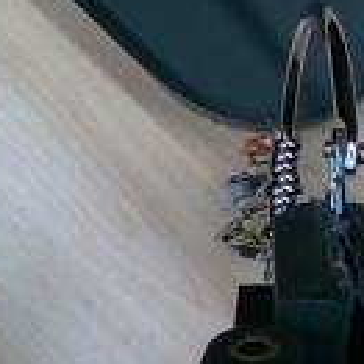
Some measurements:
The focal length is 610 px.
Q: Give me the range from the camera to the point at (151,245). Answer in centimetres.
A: 30.4 cm.
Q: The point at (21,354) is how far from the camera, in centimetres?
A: 31.0 cm.
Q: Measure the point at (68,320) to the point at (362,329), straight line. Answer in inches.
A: 9.6 in.
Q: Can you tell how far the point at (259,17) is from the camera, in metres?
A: 0.301 m.
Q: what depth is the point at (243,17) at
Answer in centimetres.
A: 30.2 cm.
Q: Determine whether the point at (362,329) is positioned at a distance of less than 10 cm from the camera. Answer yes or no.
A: Yes.
